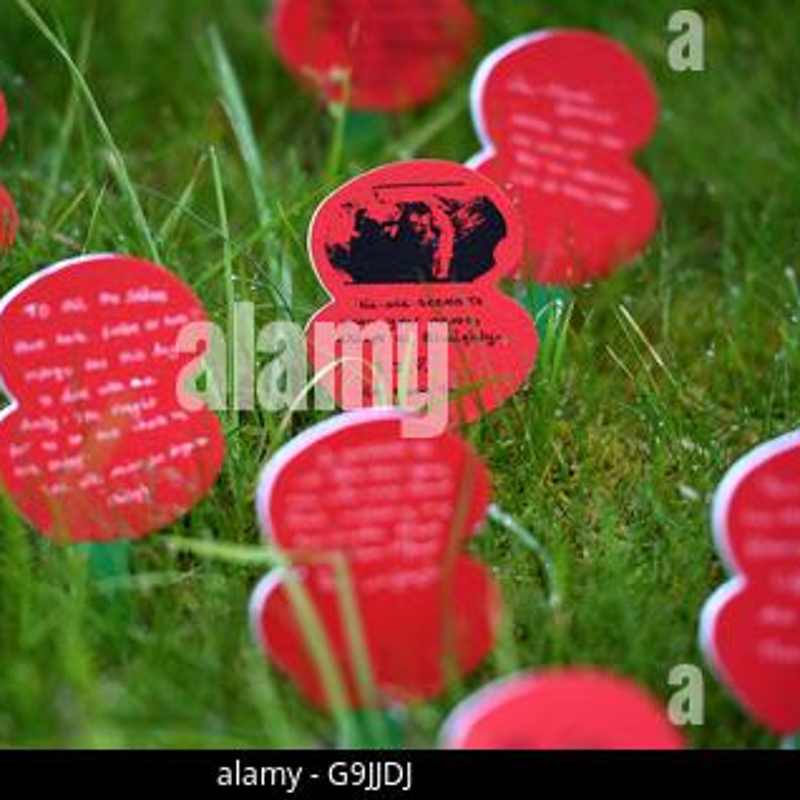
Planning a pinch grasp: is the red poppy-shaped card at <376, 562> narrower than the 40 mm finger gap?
No
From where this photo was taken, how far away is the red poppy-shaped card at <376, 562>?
It's roughly 915 mm from the lens.
